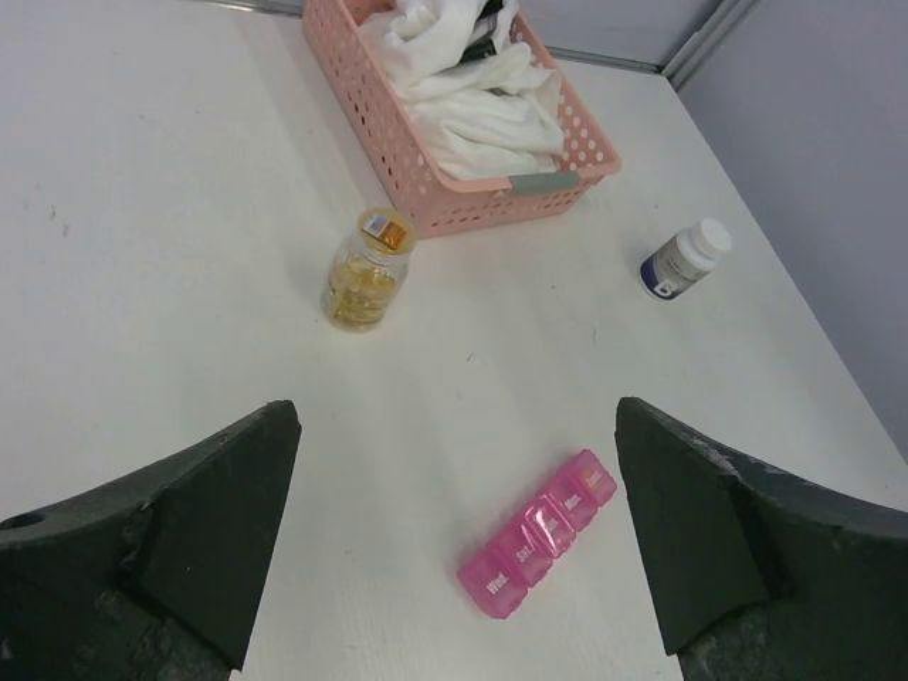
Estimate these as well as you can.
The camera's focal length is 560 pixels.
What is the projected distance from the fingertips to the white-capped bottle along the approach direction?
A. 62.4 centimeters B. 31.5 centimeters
B

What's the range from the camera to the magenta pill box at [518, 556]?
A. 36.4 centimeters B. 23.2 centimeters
A

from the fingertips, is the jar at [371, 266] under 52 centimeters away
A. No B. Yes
B

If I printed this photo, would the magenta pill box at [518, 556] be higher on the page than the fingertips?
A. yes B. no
B

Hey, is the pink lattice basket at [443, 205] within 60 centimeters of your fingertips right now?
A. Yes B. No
A

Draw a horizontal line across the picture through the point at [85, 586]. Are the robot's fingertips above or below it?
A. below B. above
B

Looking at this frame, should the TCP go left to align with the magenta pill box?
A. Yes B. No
B

